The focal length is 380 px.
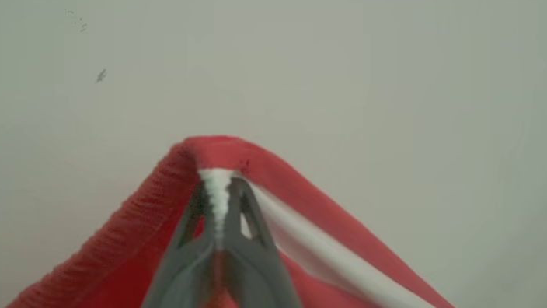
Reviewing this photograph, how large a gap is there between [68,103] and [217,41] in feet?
0.40

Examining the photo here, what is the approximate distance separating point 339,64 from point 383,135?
0.301 ft

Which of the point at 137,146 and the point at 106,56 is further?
the point at 137,146

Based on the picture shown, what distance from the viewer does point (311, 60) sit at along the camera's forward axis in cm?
33.6

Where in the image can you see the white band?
(377, 285)

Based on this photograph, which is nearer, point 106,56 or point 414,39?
point 106,56

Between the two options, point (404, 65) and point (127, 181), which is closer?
point (127, 181)

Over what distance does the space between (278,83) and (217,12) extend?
77 mm

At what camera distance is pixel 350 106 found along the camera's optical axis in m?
0.37

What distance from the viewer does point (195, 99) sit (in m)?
0.30

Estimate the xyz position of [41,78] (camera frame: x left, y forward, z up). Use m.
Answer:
(0.157, 0.239, 0.053)

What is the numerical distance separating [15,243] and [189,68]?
0.19 m

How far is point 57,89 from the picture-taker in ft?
0.81

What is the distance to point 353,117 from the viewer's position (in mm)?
373

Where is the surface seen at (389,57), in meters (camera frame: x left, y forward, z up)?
(-0.105, 0.372, 0.089)

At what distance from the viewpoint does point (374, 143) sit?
396 mm

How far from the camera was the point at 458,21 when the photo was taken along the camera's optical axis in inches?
15.48

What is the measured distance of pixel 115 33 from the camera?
0.26 m
